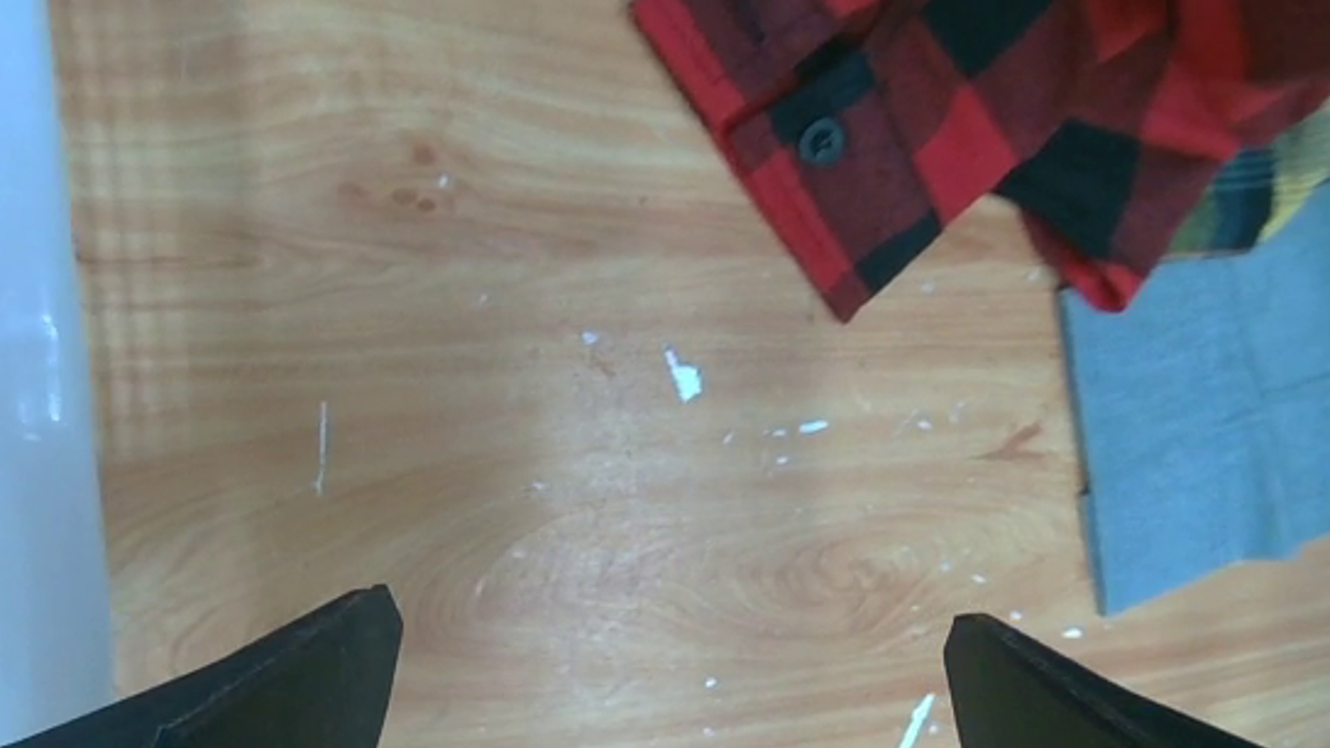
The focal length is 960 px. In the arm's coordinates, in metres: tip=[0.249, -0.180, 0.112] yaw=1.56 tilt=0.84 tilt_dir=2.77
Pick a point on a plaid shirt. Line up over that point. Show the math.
Plaid shirt: at (883, 67)
Going straight down, the gripper lands at: (523, 538)
Gap right in the picture ≈ 0.089 m
Gap up in the picture ≈ 0.123 m
Picture right, in the arm's axes = (cos(yaw), sin(yaw)) = (cos(1.56), sin(1.56)) = (0.011, 1.000)
Picture up, in the arm's axes = (-sin(yaw), cos(yaw)) = (-1.000, 0.011)
Move = gap right · picture right + gap up · picture up = 0.089 · (0.011, 1.000) + 0.123 · (-1.000, 0.011) = (-0.122, 0.090) m
New position = tip + move = (0.249, -0.180) + (-0.122, 0.090) = (0.127, -0.090) m
Length of the move = √((-0.122)² + 0.090²) = 0.152 m
Lined up before the move (within 0.02 m)? 0.152 ≥ 0.02, so no
